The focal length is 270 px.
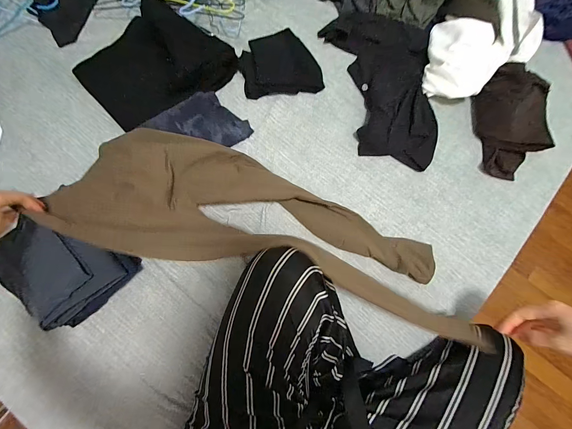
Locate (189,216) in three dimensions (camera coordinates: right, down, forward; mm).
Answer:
(-193, 5, 538)

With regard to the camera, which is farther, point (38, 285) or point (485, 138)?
point (485, 138)

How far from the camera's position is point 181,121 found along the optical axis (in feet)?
1.92

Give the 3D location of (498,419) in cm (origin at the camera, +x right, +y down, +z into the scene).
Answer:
(32.5, 31.4, 43.0)

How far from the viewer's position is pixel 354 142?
24.79 inches

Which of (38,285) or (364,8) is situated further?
(364,8)

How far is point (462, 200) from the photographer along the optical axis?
0.61 meters

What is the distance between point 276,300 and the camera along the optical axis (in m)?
0.40

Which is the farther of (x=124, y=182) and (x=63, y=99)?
(x=63, y=99)

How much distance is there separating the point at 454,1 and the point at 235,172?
62.2 centimetres

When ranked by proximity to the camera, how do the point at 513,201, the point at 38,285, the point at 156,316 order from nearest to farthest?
the point at 38,285
the point at 156,316
the point at 513,201

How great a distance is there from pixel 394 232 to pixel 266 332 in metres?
0.35

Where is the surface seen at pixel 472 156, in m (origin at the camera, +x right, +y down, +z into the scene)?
(0.422, -0.133, 0.626)

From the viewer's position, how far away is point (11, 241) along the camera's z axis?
0.47 m

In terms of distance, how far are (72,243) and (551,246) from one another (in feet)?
4.63

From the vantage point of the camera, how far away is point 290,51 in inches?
24.83

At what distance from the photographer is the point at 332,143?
629 mm

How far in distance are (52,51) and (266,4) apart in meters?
0.56

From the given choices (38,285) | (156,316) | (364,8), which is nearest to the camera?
(38,285)

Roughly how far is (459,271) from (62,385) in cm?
80.6

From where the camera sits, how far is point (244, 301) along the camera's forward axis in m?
0.42

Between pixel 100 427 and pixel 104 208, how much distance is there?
40.9 centimetres

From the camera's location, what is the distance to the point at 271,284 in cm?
40.9
